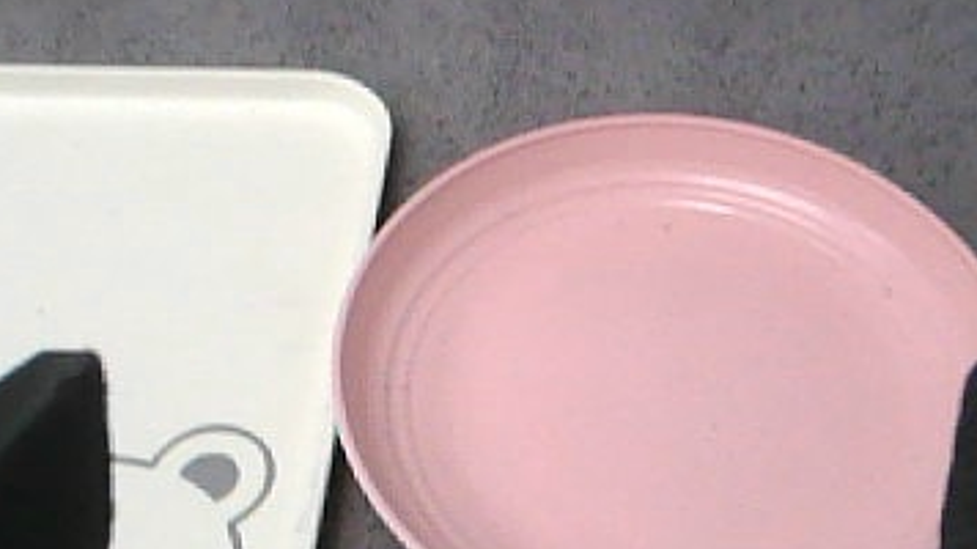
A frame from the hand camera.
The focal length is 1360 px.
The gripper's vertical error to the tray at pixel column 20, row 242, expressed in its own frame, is 132 millimetres down.
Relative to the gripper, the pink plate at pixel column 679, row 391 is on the right.
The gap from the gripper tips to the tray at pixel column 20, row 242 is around 379 millimetres.
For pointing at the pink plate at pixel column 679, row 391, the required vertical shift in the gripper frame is down.
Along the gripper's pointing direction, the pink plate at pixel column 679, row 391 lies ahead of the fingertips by 249 millimetres.
